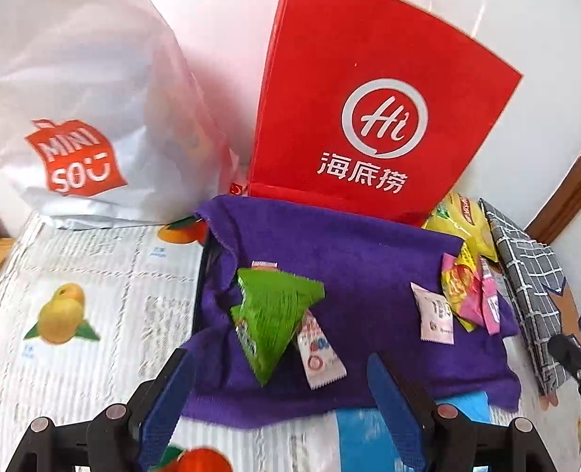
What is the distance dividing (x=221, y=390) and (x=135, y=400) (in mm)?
131

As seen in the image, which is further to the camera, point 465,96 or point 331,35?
point 465,96

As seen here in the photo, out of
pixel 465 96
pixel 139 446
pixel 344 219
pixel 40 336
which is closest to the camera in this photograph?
pixel 139 446

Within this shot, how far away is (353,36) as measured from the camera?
186 millimetres

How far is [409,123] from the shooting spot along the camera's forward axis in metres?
0.24

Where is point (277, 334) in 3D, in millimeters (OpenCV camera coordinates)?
(-9, 70, 196)

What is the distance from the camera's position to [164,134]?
0.21 meters

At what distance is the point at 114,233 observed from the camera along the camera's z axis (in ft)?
0.90

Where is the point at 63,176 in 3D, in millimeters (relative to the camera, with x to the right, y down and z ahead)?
(-209, -66, 204)

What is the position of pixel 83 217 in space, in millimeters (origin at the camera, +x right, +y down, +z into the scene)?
(-223, -29, 253)

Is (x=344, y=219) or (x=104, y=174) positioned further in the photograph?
(x=344, y=219)

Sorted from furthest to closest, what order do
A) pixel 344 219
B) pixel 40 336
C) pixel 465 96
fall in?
pixel 344 219, pixel 465 96, pixel 40 336

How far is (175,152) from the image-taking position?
9.06 inches

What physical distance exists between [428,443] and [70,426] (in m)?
0.10

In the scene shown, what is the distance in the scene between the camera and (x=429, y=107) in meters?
0.23

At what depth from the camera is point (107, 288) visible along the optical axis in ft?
0.75

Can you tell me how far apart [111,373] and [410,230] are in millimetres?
353

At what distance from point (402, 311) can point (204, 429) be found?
22.8 cm

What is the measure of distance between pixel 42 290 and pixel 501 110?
49.5 centimetres

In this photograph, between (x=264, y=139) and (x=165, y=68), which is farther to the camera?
(x=264, y=139)

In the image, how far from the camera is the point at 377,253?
1.102 feet

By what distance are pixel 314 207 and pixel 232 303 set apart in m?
0.14

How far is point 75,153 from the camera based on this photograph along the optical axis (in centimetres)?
19.5
